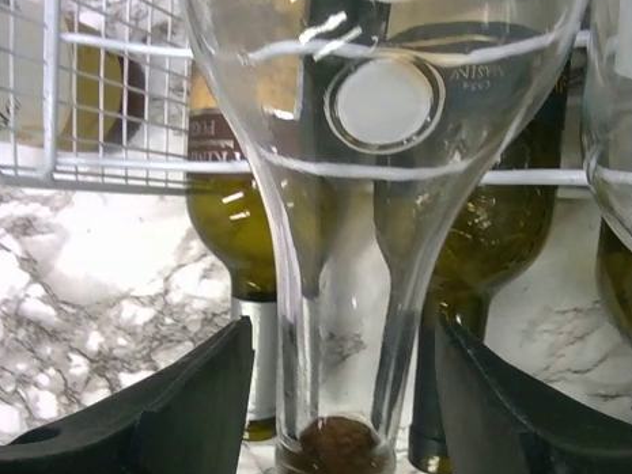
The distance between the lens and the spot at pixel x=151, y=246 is 13.6 inches.
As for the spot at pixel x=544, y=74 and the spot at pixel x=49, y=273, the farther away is the spot at pixel x=49, y=273.
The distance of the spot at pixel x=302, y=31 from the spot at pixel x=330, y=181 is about 1.1 inches.
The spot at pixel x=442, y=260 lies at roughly 8.0 inches from the camera.
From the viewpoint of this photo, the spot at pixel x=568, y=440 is 2.5 inches away.
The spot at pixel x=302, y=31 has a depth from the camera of 4.0 inches.
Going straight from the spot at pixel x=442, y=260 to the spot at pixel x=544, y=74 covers 4.0 inches.
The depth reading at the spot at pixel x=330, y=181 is 4.2 inches.
